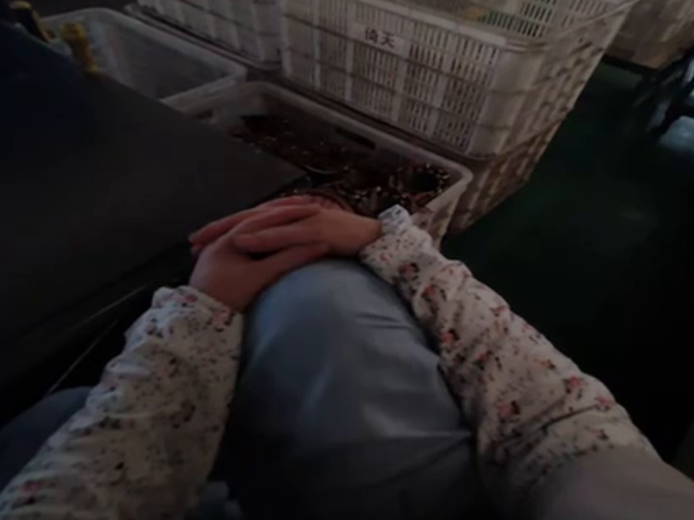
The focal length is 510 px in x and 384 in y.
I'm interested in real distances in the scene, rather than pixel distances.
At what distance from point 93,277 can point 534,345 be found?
342 mm

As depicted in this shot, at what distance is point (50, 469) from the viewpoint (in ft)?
0.91

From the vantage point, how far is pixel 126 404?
29.9cm

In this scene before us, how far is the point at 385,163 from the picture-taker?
1023 millimetres

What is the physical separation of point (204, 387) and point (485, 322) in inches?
7.13

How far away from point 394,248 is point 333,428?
151mm

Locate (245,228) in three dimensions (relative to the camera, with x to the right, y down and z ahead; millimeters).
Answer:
(-68, -30, 349)

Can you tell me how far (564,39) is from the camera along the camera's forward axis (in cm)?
75.2

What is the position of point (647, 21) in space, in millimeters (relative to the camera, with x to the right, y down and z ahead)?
(885, -934, 1398)

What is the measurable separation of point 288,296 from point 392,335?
72mm

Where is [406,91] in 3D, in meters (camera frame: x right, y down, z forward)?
(0.112, -0.421, 0.928)

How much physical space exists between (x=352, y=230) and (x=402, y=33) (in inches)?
26.57

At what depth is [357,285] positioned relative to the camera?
1.084 feet

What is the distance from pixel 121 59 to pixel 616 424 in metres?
1.57

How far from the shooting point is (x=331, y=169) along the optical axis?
1.05 m

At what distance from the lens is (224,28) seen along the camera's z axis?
112.8 cm

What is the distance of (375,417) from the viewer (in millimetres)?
298

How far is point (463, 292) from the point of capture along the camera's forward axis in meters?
0.35
